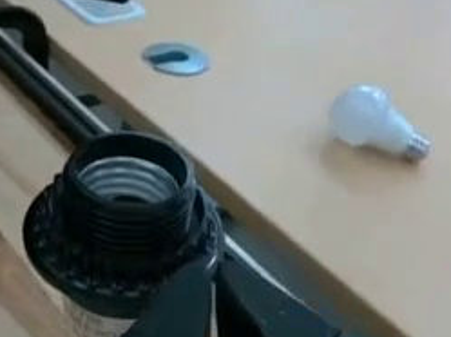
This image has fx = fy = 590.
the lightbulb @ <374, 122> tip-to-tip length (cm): 7.8
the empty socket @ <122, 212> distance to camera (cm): 14.3
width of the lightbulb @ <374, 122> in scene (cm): 4.8
